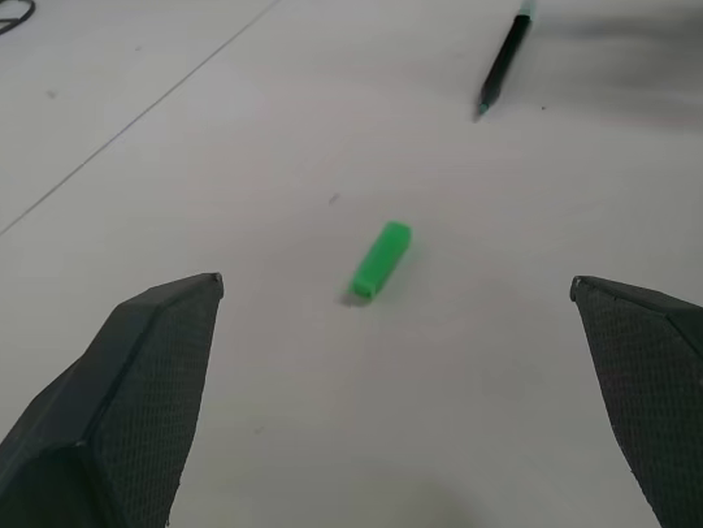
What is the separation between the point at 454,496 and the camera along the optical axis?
0.120 metres

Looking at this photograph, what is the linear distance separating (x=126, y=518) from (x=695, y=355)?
0.250ft

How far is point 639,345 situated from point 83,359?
3.22 inches

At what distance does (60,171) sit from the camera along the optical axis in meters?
0.284

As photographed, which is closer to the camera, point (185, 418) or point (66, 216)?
point (185, 418)

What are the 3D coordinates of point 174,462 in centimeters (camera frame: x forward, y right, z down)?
(7.7, -2.6, 3.0)

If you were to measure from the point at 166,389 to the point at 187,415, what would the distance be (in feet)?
0.035

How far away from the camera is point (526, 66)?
0.919 ft

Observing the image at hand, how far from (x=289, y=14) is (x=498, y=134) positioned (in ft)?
0.749

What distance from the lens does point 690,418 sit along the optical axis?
0.226ft

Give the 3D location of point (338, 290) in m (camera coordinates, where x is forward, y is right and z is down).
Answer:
(0.192, -0.005, 0.010)

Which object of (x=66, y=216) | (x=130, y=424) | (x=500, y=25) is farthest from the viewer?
(x=500, y=25)

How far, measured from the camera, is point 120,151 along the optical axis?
0.939ft

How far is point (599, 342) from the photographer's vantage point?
93 mm

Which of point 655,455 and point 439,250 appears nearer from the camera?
point 655,455

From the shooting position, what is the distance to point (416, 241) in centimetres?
20.3

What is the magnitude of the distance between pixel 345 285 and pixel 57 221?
0.158 metres

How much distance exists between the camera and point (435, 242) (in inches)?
7.92

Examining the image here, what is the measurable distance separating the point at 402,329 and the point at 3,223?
21.9 cm

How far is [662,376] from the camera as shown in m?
0.075

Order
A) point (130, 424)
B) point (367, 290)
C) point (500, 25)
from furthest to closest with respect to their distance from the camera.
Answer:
point (500, 25)
point (367, 290)
point (130, 424)

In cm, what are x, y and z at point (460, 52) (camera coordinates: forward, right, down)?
(30.2, 6.5, -12.7)
